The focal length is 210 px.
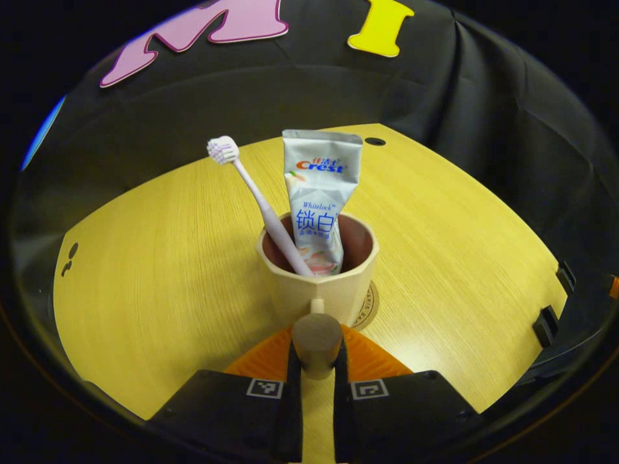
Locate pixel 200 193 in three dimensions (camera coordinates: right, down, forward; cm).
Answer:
(-20.1, -8.2, 33.9)

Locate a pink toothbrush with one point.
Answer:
[259, 200]

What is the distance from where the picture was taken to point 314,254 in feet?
0.491

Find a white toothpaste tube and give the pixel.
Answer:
[322, 186]

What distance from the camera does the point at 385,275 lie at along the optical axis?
224mm

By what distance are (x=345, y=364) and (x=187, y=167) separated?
1.661 ft

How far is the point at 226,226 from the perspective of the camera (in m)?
0.283

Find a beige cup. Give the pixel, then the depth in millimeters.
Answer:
[318, 283], 116 millimeters

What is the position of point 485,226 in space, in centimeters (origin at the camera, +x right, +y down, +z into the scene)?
(30.5, -1.4, 26.2)

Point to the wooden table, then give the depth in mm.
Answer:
(166, 258), 245 mm

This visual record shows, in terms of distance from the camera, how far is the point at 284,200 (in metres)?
0.317

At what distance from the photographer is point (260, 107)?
0.361 metres

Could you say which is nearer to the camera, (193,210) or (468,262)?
(468,262)

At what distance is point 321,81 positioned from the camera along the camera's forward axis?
0.351 meters

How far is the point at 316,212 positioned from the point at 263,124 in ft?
1.319

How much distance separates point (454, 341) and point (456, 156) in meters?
0.758

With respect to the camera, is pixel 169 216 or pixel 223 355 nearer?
pixel 223 355

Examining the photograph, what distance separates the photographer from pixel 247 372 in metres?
0.075

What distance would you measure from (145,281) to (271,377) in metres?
0.260

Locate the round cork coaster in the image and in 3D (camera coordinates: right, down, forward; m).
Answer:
(370, 307), at (0.064, 0.091, 0.199)

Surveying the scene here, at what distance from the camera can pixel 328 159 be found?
0.110m

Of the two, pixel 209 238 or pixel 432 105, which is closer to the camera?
pixel 209 238
